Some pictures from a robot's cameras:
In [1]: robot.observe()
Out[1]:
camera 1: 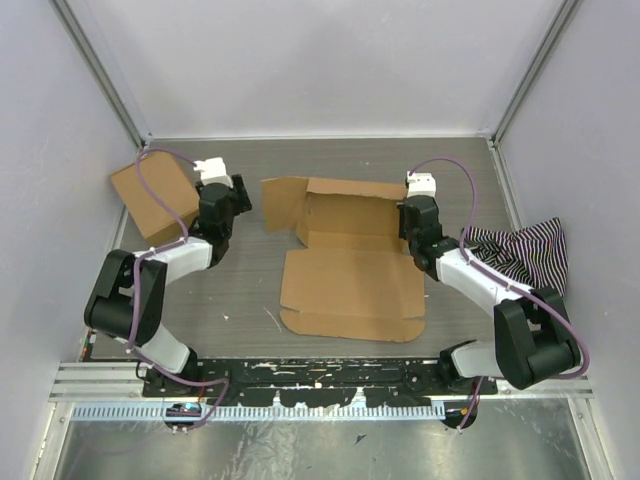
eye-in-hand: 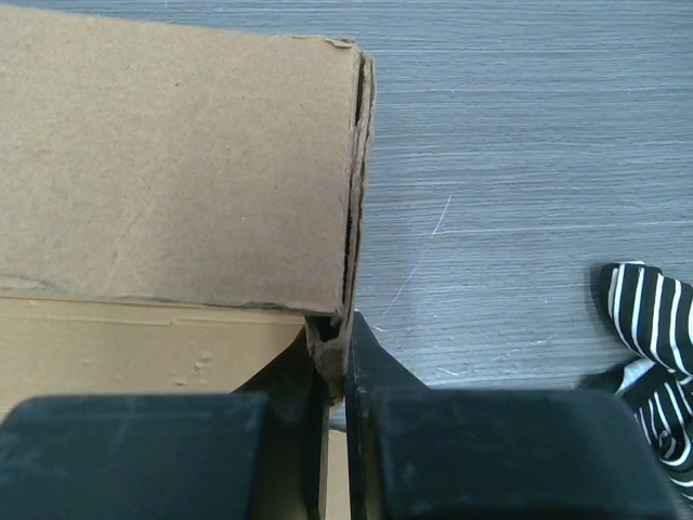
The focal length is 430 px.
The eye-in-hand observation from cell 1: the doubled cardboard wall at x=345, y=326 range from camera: 8.9 cm
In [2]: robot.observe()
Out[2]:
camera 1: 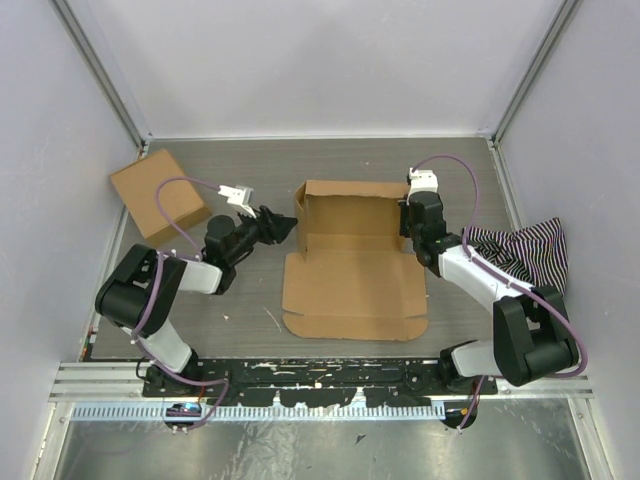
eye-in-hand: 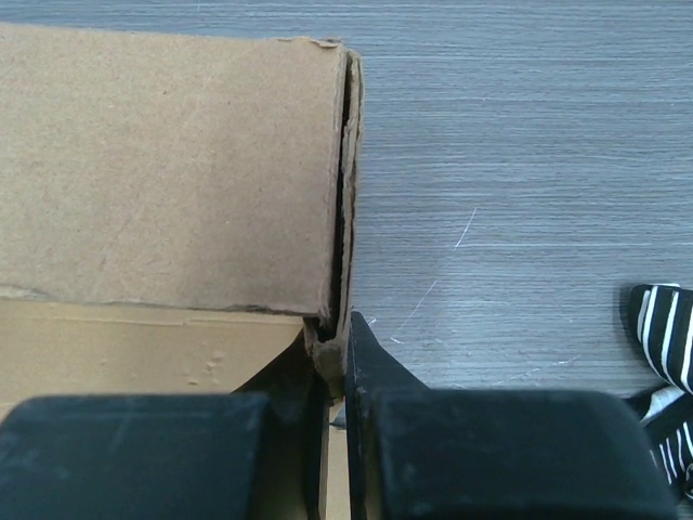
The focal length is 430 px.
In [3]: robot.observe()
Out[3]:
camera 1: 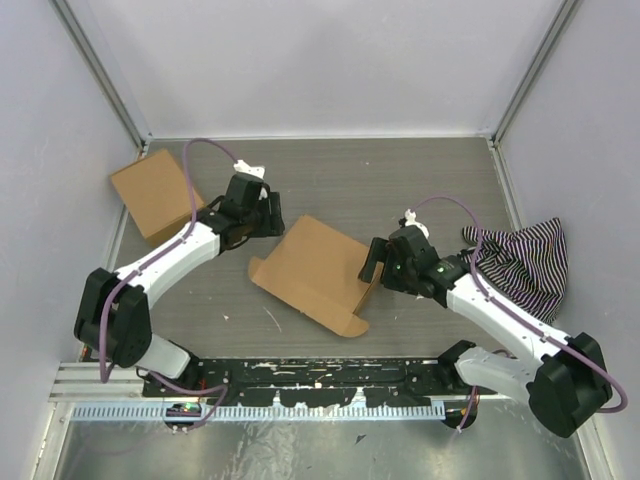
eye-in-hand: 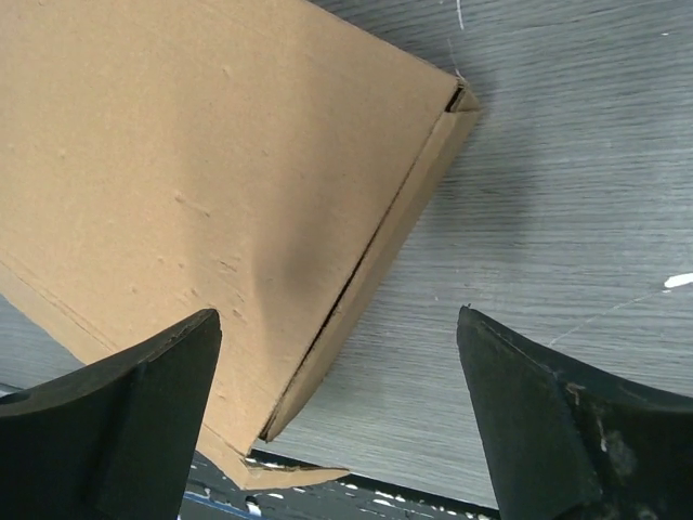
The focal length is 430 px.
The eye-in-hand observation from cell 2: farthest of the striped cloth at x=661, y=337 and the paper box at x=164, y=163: the striped cloth
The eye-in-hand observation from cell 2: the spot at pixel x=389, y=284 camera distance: 25.4 cm
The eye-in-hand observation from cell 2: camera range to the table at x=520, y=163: 27.0 cm
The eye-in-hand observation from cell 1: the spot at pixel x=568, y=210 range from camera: 27.6 cm
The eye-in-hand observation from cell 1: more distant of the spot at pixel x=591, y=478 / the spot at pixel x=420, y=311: the spot at pixel x=420, y=311
